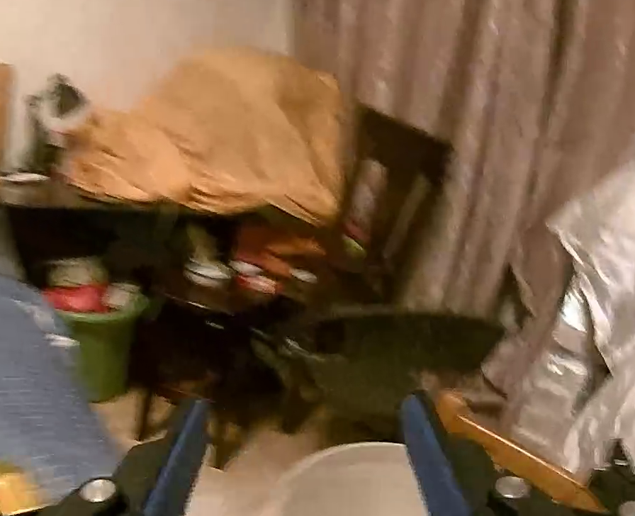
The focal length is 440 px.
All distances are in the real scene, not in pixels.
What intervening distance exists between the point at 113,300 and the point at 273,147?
2.303 feet

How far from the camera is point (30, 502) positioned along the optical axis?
7.33 inches

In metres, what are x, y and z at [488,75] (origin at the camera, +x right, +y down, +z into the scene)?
(0.489, -0.534, 1.109)

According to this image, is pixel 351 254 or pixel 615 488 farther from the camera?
pixel 351 254

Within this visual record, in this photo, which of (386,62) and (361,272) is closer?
(361,272)

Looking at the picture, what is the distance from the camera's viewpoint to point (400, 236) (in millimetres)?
1362

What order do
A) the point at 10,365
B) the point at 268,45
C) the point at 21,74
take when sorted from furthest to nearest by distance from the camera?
the point at 268,45, the point at 21,74, the point at 10,365

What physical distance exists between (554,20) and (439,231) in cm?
76.2

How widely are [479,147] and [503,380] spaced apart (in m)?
0.651

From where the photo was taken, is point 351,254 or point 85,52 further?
point 85,52

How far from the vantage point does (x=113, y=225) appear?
3.917 feet

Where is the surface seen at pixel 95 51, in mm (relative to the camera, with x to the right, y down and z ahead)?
(-936, -910, 1542)

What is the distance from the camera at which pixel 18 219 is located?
101.8cm

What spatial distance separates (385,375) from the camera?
1.076 meters

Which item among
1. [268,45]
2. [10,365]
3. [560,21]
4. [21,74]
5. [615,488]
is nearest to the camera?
[615,488]

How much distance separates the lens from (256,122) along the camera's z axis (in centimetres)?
143.1

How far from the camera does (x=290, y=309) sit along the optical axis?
1220 millimetres

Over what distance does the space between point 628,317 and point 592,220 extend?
0.350m

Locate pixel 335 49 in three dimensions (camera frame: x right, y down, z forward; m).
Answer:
(0.079, -0.888, 1.697)

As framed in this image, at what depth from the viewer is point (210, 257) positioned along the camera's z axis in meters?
1.374

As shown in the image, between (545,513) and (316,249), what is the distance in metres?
1.300

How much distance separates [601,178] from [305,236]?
0.915 m

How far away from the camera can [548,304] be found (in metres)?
1.016
